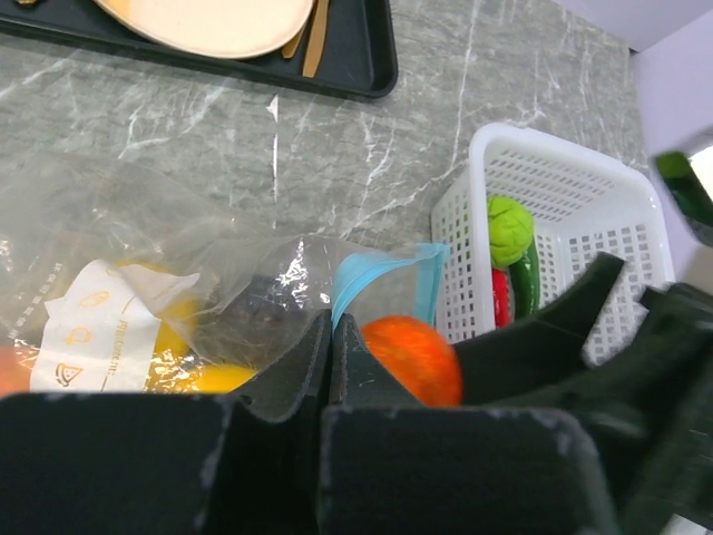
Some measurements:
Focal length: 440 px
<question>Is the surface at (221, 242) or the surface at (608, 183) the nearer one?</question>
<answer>the surface at (221, 242)</answer>
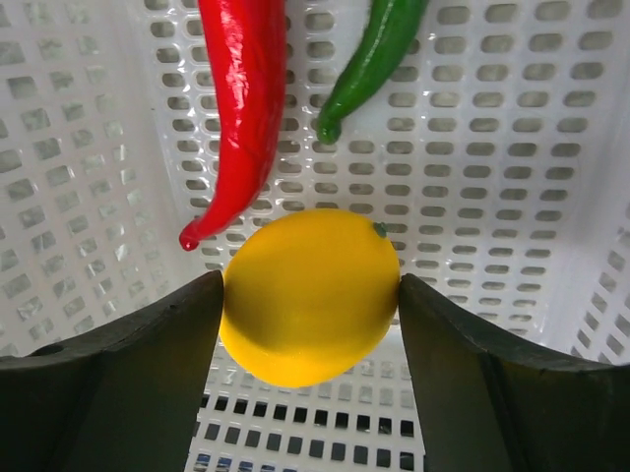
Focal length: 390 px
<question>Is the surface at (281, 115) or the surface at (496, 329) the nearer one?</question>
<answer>the surface at (496, 329)</answer>
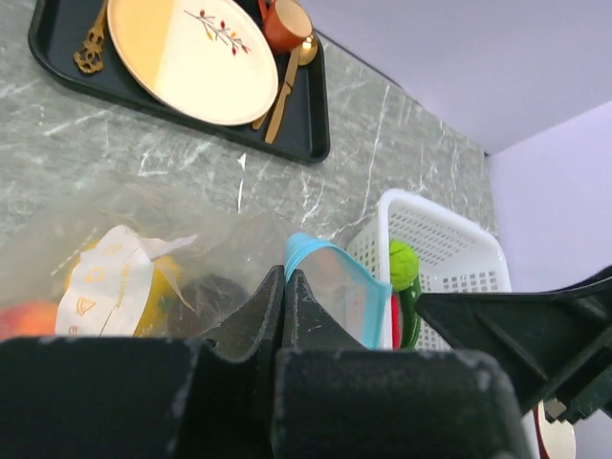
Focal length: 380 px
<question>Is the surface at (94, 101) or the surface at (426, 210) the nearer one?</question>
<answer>the surface at (94, 101)</answer>
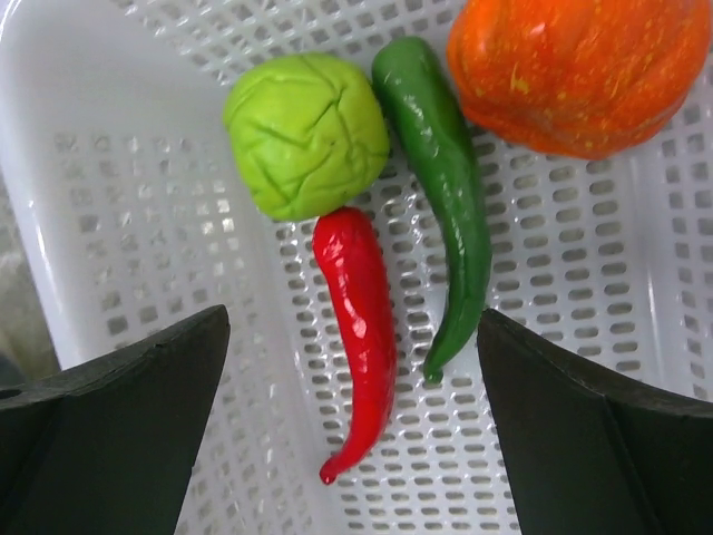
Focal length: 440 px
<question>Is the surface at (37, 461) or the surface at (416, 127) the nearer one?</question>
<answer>the surface at (37, 461)</answer>
